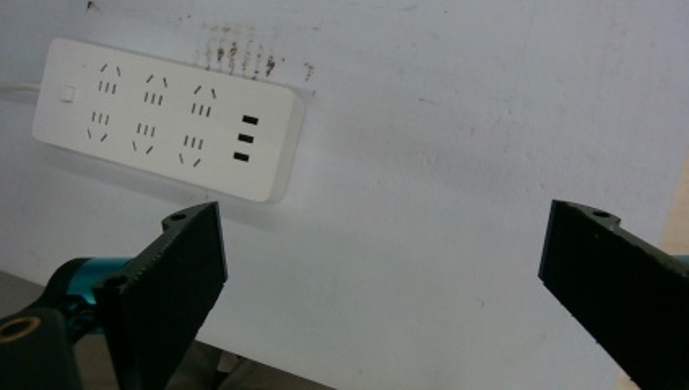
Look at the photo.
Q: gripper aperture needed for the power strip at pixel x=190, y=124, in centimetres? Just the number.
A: 8.2
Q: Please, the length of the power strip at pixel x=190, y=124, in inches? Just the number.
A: 8.5
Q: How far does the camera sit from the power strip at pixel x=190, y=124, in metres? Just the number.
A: 0.266
